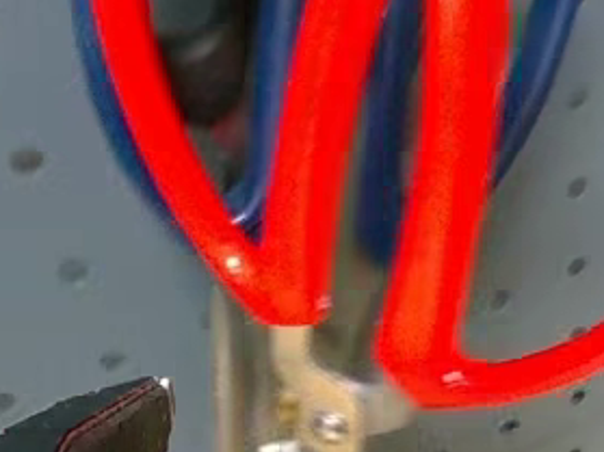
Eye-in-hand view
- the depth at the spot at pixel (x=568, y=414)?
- 25.1 cm
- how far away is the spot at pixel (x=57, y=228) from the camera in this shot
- 17.5 cm
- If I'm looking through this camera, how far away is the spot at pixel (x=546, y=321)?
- 22.8 cm
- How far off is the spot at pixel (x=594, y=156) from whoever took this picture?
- 20.9 cm
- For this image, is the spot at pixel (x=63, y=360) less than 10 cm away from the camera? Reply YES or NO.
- NO
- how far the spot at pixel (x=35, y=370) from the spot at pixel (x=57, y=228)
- 3.4 cm
